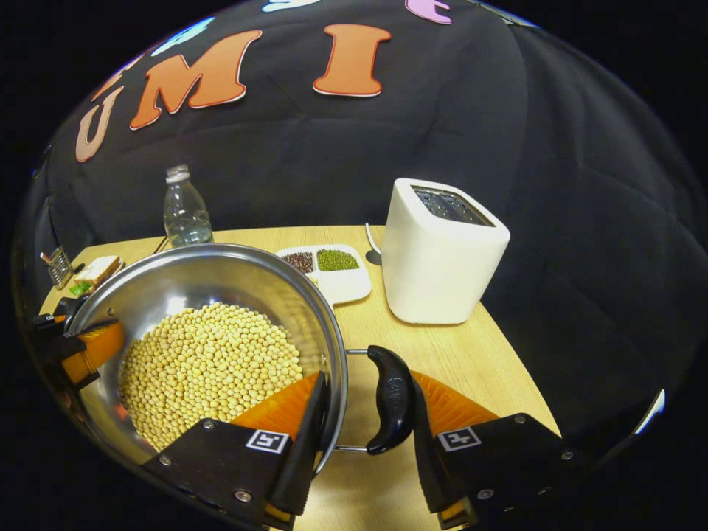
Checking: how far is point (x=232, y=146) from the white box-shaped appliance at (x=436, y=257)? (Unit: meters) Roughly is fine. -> 0.56 meters
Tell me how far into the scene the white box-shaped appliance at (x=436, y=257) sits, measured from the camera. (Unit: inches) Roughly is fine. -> 10 inches
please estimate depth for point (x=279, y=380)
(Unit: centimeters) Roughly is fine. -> 17 centimeters
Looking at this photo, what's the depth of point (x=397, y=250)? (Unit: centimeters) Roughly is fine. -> 31 centimeters
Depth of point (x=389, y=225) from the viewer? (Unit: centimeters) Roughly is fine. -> 39 centimeters
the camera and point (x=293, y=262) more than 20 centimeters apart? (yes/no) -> yes
